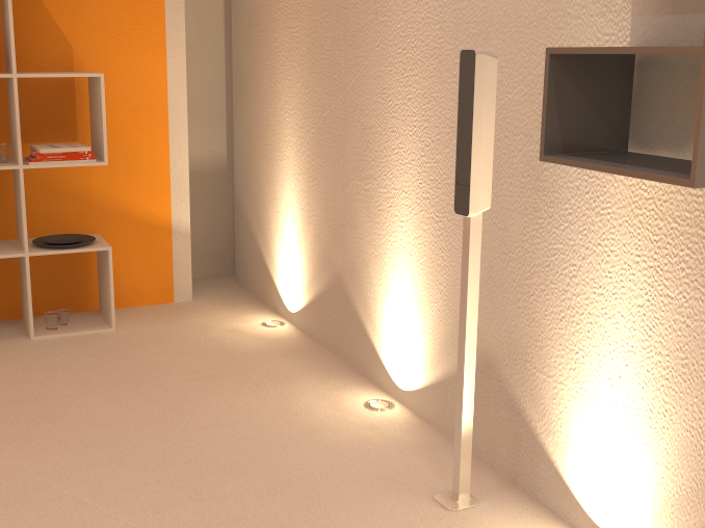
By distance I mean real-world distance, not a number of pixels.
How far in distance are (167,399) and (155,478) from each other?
68 centimetres

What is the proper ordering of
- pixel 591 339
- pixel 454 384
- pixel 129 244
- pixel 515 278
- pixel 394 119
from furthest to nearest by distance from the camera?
1. pixel 129 244
2. pixel 394 119
3. pixel 454 384
4. pixel 515 278
5. pixel 591 339

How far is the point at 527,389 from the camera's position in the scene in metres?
2.78

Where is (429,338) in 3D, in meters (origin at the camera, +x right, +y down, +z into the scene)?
(0.27, 0.26, 3.30)

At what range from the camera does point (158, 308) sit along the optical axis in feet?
15.7

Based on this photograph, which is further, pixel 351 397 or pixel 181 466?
pixel 351 397

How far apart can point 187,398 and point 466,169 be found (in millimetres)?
1586

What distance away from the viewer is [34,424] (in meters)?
3.26

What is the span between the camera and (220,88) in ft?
17.3

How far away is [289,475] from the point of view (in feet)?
9.57

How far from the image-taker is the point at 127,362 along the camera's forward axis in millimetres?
3937

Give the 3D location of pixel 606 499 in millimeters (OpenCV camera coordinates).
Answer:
(676, 628, 2501)

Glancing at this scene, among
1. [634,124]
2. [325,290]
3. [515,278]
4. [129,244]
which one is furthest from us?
[129,244]

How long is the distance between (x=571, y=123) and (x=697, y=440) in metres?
0.80

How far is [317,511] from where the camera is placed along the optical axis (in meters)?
2.69

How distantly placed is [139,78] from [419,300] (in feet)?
6.81

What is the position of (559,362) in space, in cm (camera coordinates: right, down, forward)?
(58, 28, 263)

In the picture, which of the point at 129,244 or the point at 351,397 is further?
the point at 129,244

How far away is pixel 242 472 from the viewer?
2.93 meters

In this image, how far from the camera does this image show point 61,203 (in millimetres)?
4526

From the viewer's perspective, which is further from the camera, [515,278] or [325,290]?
[325,290]

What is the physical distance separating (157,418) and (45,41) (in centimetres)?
206

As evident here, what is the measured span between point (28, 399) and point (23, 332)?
0.92 m
